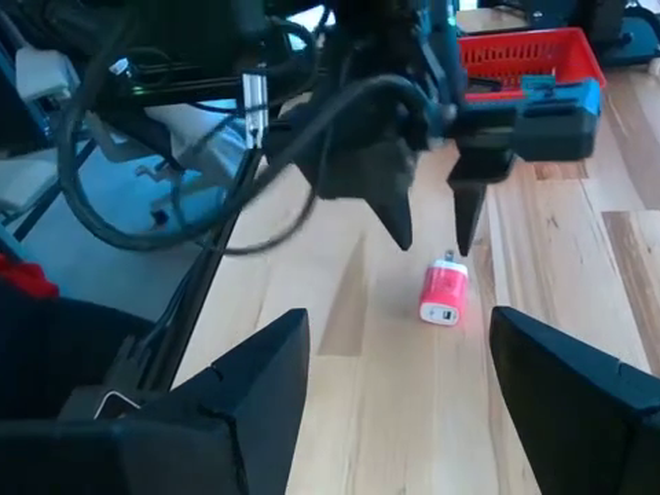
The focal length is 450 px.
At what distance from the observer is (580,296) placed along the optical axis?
29.9 centimetres

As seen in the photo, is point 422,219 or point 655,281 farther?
point 422,219

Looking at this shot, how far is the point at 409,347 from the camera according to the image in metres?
0.304

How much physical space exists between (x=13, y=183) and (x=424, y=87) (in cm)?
78.4

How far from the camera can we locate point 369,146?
173mm

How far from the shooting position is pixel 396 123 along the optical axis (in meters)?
0.170

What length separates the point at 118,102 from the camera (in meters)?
0.627

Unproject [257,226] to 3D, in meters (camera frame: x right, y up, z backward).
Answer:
(-0.065, 0.020, -0.416)

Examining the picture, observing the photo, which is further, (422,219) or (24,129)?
(24,129)

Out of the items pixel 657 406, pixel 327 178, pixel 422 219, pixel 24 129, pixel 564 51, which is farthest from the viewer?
pixel 24 129

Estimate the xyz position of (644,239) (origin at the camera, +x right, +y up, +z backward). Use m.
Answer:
(0.237, 0.006, -0.316)

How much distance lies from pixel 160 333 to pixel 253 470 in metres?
0.297

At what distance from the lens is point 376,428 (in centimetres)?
27.4

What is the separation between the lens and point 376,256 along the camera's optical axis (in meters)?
0.363

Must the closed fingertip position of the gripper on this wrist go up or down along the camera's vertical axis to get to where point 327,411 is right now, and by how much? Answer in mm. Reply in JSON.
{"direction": "down", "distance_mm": 87}

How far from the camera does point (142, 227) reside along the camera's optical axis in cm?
180.0

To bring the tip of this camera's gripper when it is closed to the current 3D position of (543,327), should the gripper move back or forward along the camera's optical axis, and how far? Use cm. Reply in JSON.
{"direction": "back", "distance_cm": 1.9}

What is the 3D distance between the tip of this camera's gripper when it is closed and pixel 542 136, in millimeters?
125

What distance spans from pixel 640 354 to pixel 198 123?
109.4 cm

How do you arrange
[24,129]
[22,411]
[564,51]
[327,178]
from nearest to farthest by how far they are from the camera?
[327,178] → [564,51] → [22,411] → [24,129]

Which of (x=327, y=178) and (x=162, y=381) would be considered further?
(x=162, y=381)

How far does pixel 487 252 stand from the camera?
341 millimetres

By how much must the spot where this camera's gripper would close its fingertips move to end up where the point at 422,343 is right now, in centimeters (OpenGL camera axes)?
(4.5, -4.7, -19.6)

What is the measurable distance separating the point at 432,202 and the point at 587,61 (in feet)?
0.651

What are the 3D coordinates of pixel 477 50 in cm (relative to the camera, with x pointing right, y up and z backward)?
(15.6, 20.7, -45.5)

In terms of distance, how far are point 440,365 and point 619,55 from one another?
0.390 metres

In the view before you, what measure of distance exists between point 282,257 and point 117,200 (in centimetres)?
180.6
